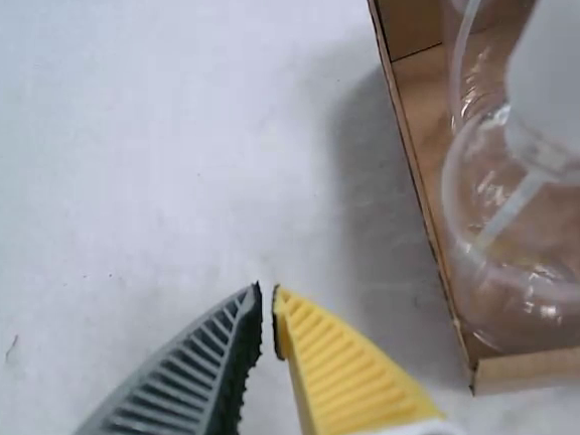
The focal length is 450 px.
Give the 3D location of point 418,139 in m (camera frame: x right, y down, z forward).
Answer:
(0.055, -0.034, 0.195)

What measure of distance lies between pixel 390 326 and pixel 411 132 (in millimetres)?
84

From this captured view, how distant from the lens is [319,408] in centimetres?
8.8

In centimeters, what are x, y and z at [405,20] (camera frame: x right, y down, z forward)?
(4.9, -8.3, 19.2)

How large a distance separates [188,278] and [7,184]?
5.74 inches

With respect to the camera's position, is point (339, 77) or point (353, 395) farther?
point (339, 77)

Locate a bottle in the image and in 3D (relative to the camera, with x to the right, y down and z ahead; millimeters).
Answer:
[520, 228], at (84, 4, 165)

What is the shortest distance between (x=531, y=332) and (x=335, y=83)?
14.0 cm

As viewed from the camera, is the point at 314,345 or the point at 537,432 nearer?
the point at 314,345

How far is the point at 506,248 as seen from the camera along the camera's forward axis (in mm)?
165

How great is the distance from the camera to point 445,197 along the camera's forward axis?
0.178 metres

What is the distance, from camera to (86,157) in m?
0.259

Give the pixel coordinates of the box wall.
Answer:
(414, 176)

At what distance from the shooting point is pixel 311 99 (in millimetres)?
225

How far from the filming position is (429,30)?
0.198m

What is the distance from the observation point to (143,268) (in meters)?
0.215

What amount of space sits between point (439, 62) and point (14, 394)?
24.6 centimetres

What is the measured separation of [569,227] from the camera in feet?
0.523

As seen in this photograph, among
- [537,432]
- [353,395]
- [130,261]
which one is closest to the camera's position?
[353,395]
